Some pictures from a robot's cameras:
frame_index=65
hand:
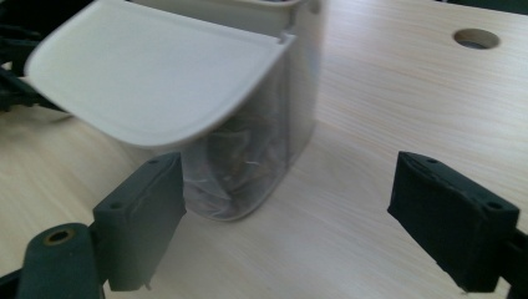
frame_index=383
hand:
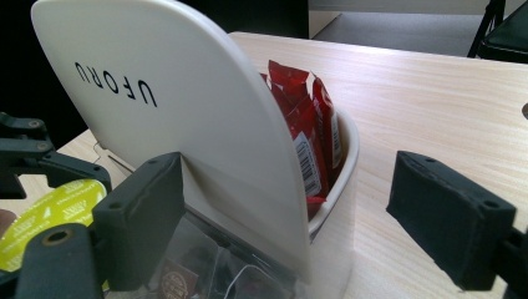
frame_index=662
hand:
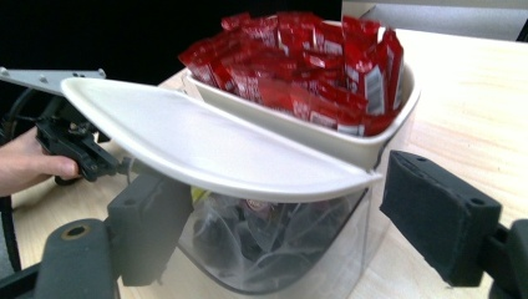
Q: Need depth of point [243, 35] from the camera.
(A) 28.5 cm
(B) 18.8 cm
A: B
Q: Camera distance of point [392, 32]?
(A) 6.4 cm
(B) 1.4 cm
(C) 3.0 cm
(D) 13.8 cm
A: D
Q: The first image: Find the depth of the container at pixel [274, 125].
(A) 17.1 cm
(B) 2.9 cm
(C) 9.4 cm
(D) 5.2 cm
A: A
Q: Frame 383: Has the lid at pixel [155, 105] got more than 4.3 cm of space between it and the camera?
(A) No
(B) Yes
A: B
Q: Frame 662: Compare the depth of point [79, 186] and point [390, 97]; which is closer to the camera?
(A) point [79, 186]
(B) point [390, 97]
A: B
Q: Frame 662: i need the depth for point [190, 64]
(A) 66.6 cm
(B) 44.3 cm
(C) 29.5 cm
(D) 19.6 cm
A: D
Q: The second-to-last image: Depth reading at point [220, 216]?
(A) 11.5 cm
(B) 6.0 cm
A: A
